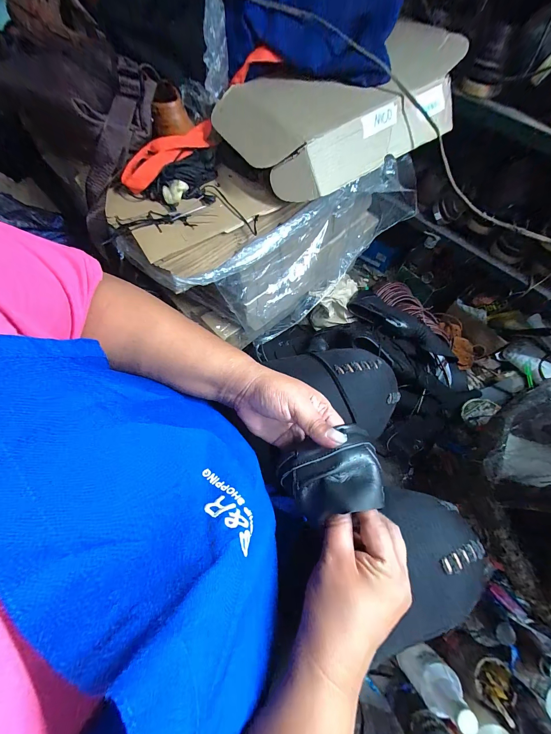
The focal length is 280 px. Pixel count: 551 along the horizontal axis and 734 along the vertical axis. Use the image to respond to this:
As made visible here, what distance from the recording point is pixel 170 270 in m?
0.423

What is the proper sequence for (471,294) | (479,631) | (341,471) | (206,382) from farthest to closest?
(471,294), (479,631), (206,382), (341,471)

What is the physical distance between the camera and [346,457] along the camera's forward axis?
0.262 metres

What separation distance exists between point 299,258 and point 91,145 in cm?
36.3

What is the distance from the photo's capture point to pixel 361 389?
1.142 feet

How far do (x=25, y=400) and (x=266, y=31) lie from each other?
2.083ft

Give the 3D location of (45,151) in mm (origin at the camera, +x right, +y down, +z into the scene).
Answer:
(-475, -444, 583)

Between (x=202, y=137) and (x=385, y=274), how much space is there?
2.264ft

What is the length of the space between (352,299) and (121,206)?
564 millimetres

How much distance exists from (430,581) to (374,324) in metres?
0.580

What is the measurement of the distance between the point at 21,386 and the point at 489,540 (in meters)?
0.583

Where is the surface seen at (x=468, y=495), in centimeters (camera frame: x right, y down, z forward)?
(32.3, 21.6, 47.5)

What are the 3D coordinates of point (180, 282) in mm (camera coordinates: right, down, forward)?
(-145, -128, 432)

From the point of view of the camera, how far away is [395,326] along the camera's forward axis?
2.367ft

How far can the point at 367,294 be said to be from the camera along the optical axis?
2.614 feet

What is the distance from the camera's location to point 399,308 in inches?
30.74

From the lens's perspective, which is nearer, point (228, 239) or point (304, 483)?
point (304, 483)

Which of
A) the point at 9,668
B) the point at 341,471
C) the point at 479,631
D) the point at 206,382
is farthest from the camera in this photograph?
the point at 479,631

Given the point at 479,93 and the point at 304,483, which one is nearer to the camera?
the point at 304,483

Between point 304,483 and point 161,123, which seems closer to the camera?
point 304,483

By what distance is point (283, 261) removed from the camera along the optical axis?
520 millimetres

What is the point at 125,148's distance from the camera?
0.440 meters

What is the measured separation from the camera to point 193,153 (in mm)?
462
